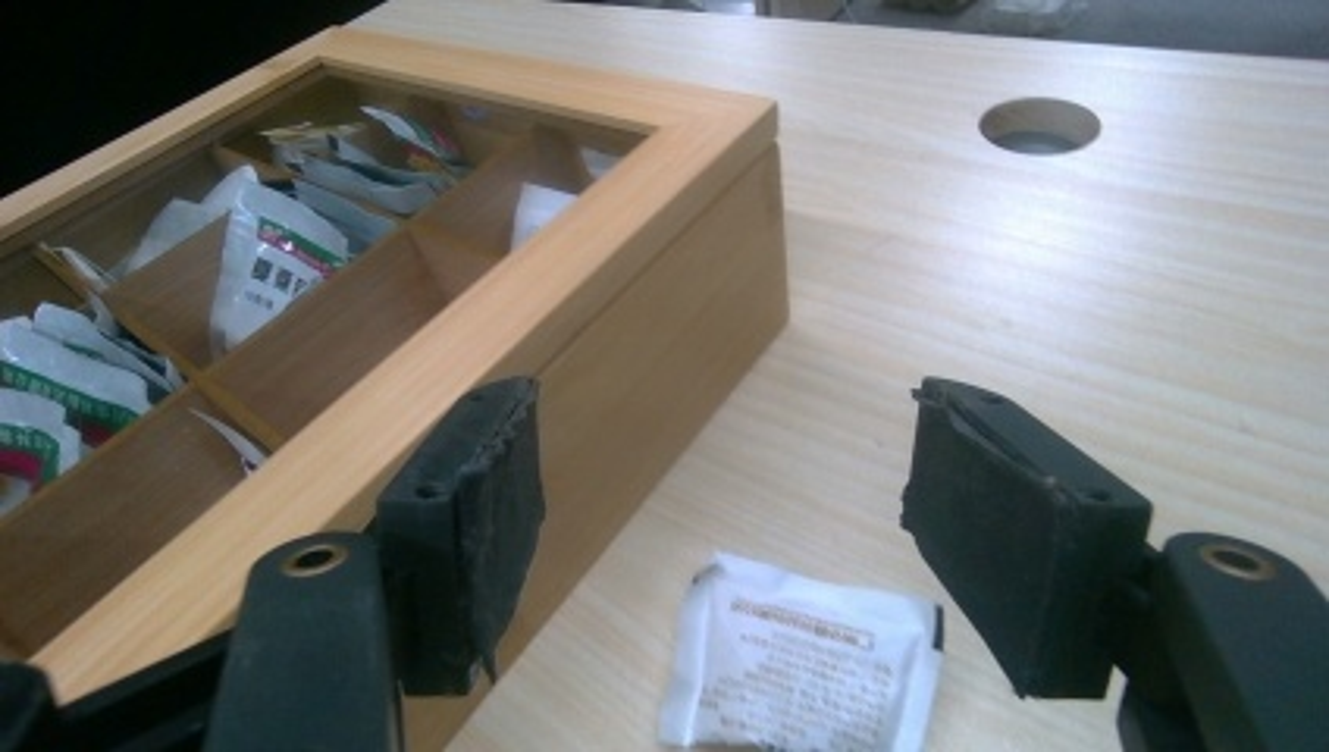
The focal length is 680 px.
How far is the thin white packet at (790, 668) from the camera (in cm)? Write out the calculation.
Real span ≈ 6.0 cm
Edges: (678, 645), (932, 699)
Apparent span = √((932 − 678)² + (699 − 645)²) = 260 px
Distance = focal length × real span ÷ apparent span = 680 × 6.0 ÷ 260 = 15.7 cm
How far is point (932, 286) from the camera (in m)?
0.252
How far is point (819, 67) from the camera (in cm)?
37.5
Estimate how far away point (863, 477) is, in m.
0.206
